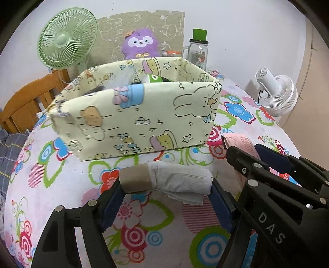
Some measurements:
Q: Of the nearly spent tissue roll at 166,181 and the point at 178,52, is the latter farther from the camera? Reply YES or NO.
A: YES
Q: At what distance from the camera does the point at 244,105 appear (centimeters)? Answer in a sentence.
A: Along the camera's viewing axis, the point at 244,105 is 27.9 centimeters out.
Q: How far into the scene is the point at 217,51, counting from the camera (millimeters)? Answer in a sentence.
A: The range from the camera to the point at 217,51 is 471 millimeters.
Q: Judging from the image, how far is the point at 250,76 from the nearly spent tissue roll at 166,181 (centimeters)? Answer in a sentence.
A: The vector from the point at 250,76 to the nearly spent tissue roll at 166,181 has a length of 84.4 centimeters.
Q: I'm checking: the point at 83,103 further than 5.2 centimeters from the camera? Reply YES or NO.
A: YES
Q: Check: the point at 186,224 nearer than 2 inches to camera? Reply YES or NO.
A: NO
